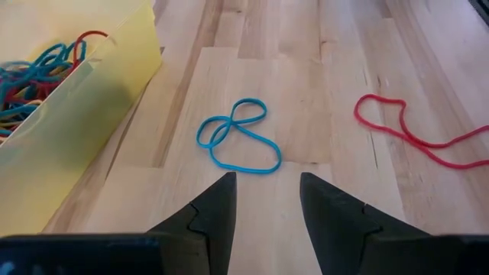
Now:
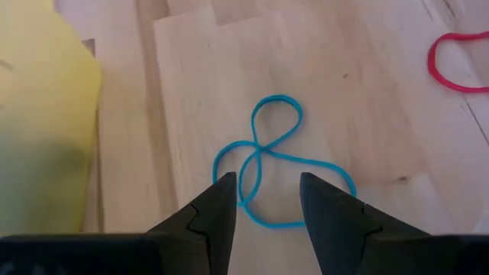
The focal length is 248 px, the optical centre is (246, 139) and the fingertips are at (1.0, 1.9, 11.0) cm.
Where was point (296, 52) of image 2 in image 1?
[278, 81]
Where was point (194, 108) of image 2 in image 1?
[205, 93]
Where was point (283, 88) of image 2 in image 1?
[261, 96]
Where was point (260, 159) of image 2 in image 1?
[229, 127]
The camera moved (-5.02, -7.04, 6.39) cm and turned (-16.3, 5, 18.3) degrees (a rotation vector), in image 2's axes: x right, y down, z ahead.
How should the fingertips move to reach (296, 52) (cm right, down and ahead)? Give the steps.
In image 1: (278, 81)
Lens distortion: small
Corrected for the turn = (278, 81) rotated by (16.3, -5, -18.3) degrees = (225, -4)
Shift in x = 225 - 296 = -71 px
Pixels from centre = 225 - 246 = -21 px
Depth = (focal length · move right - pixels from centre · move ahead) / shift = (248 · (-5.02) - (-21) · 6.39) / (-71) = (-1244.96 - (-134.19)) / (-71) = -1110.77 / (-71) = 15.6 cm
Right of the camera = (x - centre x) · depth / focal length = (296 - 246) · 15.6 / 248 = 3.1 cm
Down from the camera = (y - centre y) · depth / focal length = (52 - 139) · 15.6 / 248 = -5.5 cm
Offset = (right, down, depth) - fingertips = (3.1, -5.5, 15.6) - (1.0, 1.9, 11.0) = (2.1, -7.4, 4.6) cm
Would the fingertips close on that exact spot? no
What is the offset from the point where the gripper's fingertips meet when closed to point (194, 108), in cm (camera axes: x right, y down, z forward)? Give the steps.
In image 1: (205, 93)
Lens distortion: small
Corrected for the turn = (205, 93) rotated by (16.3, -5, -18.3) degrees = (152, 35)
Shift in y = 35 - 108 = -73 px
Pixels from centre = 35 - 139 = -104 px
Depth = (focal length · move down - pixels from centre · move ahead) / shift = (248 · (-7.04) - (-104) · 6.39) / (-73) = (-1745.92 - (-664.56)) / (-73) = -1081.36 / (-73) = 14.8 cm
Right of the camera = (x - centre x) · depth / focal length = (194 - 246) · 14.8 / 248 = -3.1 cm
Down from the camera = (y - centre y) · depth / focal length = (108 - 139) · 14.8 / 248 = -1.9 cm
Offset = (right, down, depth) - fingertips = (-3.1, -1.9, 14.8) - (1.0, 1.9, 11.0) = (-4.1, -3.8, 3.8) cm
Would the fingertips close on that exact spot? no
